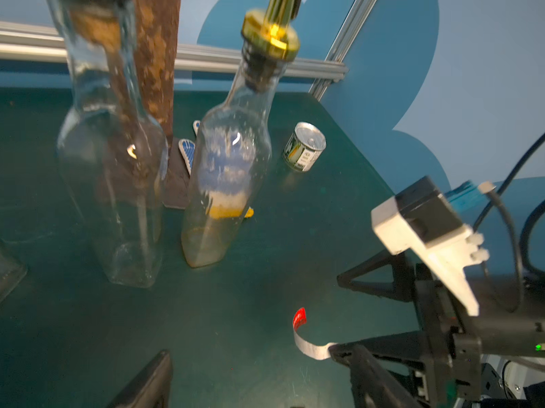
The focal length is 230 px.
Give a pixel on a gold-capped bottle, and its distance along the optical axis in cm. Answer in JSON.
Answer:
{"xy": [231, 177], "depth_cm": 18.6}

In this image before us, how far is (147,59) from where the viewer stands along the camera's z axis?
0.21m

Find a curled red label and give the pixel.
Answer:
(311, 350)

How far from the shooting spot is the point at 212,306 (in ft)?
0.92

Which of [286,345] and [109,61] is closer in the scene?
[109,61]

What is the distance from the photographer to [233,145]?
171 mm

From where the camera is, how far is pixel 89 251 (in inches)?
10.16

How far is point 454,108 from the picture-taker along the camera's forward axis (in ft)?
1.74

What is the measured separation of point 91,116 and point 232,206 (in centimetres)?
12.2

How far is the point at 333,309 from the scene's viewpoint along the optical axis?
0.35 meters

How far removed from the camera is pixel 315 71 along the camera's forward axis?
630mm

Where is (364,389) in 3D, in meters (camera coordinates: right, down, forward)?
(0.032, 0.060, 0.076)

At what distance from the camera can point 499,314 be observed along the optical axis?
167mm

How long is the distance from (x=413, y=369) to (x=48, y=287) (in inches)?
13.55

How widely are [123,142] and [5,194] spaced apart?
26.6cm

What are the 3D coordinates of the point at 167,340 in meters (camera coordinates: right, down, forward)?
(-0.119, 0.144, 0.243)

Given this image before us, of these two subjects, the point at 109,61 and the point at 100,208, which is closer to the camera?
the point at 109,61

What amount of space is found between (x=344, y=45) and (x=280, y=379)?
725mm

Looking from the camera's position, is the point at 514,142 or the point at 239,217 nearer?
the point at 239,217
